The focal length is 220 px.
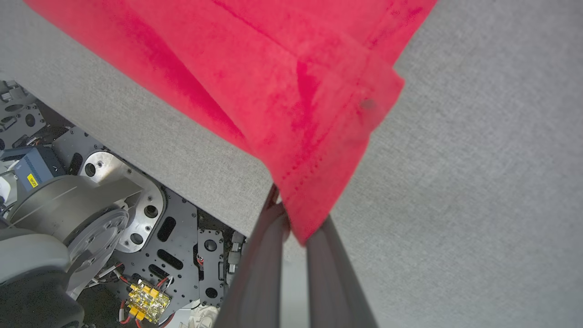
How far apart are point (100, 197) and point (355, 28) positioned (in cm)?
41.5

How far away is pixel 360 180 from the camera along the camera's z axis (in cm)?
15.8

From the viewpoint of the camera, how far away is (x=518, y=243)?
158mm

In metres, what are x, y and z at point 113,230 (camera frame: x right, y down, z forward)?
(-0.290, 0.113, 0.358)

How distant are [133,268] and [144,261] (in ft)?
0.095

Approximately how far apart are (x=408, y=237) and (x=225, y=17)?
0.641 ft

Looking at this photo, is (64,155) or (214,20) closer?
(214,20)

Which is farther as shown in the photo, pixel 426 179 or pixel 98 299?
pixel 98 299

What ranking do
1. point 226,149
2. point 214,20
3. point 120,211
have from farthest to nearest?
point 120,211, point 226,149, point 214,20

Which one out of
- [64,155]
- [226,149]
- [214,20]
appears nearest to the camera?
[214,20]

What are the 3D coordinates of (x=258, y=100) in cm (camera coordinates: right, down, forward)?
(-2.0, -3.9, 14.3)

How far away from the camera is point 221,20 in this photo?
0.442 ft

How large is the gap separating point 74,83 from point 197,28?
116 millimetres

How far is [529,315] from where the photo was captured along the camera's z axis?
173 mm

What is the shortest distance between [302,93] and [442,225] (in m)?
0.138

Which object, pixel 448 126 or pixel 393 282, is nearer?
pixel 448 126

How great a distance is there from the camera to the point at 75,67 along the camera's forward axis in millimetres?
163

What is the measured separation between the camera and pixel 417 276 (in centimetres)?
17.2

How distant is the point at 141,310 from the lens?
42.8 centimetres

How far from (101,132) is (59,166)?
419 millimetres

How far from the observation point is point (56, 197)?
0.314 metres

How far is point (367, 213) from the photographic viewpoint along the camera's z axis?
16.4cm

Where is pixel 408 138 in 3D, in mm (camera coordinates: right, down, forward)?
(78, -16, 146)
